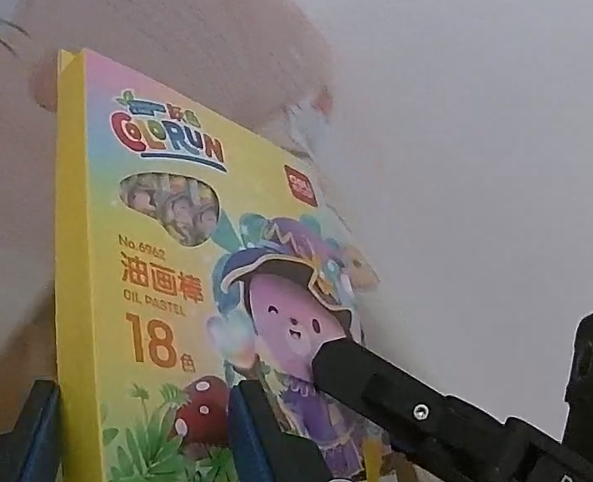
Give me the depth of the yellow crayon box at (166, 309). Answer: Somewhere near 131mm.
Of pixel (134, 310) and pixel (0, 79), which is a longer way from the camera? Answer: Pixel (0, 79) is the farther one.
Tell me which of pixel (298, 3) and pixel (220, 244) sits nearer to the lens. Answer: It's pixel (220, 244).
How far is pixel (196, 176) from me, looking through this camera? Answer: Its depth is about 167mm.
distance from the yellow crayon box at (166, 309) to pixel (0, 79)? Answer: Around 395mm, point to point.
